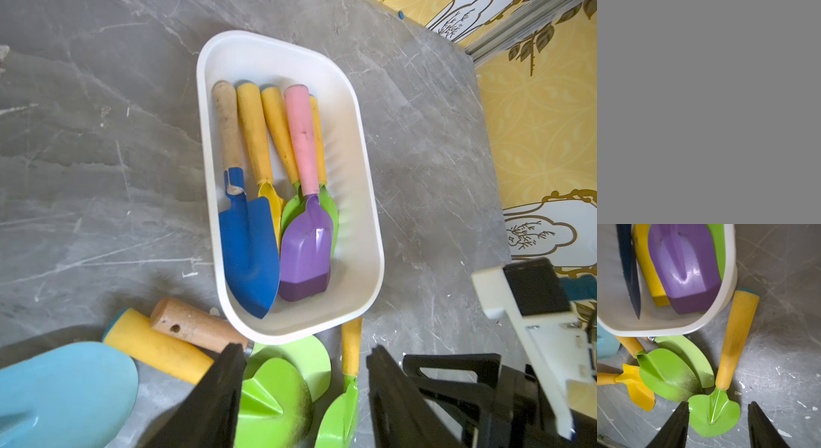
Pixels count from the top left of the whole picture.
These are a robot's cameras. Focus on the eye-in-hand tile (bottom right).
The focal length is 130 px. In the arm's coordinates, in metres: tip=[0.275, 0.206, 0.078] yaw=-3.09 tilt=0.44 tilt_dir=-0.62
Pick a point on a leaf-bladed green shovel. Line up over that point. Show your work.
Leaf-bladed green shovel: pixel (734, 340)
Going straight down, the gripper lands at: (732, 377)
Error right in the picture ≈ 0.002 m
Error up in the picture ≈ 0.040 m
Picture right, in the arm's axes = (cos(yaw), sin(yaw)) = (cos(-3.09), sin(-3.09)) = (-0.999, -0.052)
Picture up, in the arm's axes = (-sin(yaw), cos(yaw)) = (0.052, -0.999)
Move = error right × picture right + error up × picture up = 0.002 × (-0.999, -0.052) + 0.040 × (0.052, -0.999) = (0.000, -0.040) m
Goal = tip + move = (0.275, 0.206) + (0.000, -0.040) = (0.275, 0.166) m
Distance to move = √(0.000² + (-0.040)²) = 0.040 m
Lined up before the move (within 0.02 m)? 0.040 ≥ 0.02, so no
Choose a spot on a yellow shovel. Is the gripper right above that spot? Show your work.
Yellow shovel: pixel (634, 384)
Going straight down, the gripper lands at: (732, 377)
Error right in the picture ≈ -0.184 m
Error up in the picture ≈ -0.059 m
Picture right, in the arm's axes = (cos(yaw), sin(yaw)) = (cos(-3.09), sin(-3.09)) = (-0.999, -0.052)
Picture up, in the arm's axes = (-sin(yaw), cos(yaw)) = (0.052, -0.999)
Move = error right × picture right + error up × picture up = -0.184 × (-0.999, -0.052) + (-0.059) × (0.052, -0.999) = (0.181, 0.069) m
Goal = tip + move = (0.275, 0.206) + (0.181, 0.069) = (0.456, 0.275) m
Distance to move = √(0.181² + 0.069²) = 0.194 m
Lined up (within 0.02 m)? 0.194 ≥ 0.02, so no
